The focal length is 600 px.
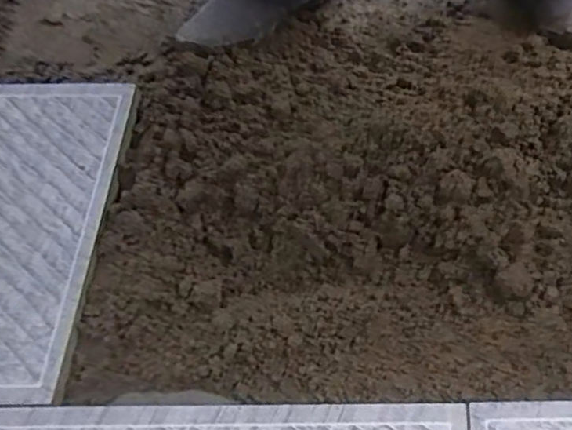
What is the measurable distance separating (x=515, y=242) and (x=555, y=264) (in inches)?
1.52

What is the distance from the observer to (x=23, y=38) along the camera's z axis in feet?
2.729

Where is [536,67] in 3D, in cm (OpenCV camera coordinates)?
(26.8, -15.9, 60.9)

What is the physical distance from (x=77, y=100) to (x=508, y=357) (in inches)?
17.91

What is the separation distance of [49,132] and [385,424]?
40.6 centimetres

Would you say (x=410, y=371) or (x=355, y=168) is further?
(x=355, y=168)

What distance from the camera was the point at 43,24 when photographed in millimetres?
840

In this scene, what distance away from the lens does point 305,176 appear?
21.78 inches

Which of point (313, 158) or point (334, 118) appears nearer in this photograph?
point (313, 158)

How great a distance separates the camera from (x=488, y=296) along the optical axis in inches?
18.88

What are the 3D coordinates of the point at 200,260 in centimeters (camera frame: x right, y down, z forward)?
(-6.9, 3.9, 55.1)

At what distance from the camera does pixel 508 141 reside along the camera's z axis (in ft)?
1.637

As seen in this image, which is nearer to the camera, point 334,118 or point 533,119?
point 533,119

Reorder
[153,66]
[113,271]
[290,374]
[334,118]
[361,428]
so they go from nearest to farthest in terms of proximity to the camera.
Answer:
[361,428] < [290,374] < [113,271] < [334,118] < [153,66]

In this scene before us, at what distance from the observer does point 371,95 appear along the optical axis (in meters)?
0.656

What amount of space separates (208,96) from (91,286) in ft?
0.756

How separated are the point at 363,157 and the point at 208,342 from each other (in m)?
0.203

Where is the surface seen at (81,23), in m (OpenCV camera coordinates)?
(-0.248, -0.244, 0.846)

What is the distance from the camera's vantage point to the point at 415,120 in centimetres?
53.6

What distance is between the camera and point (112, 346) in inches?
20.16

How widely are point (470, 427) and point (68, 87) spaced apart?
1.588 ft

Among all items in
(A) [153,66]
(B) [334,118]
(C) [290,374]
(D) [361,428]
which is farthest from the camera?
(A) [153,66]

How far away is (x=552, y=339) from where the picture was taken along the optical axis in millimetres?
437
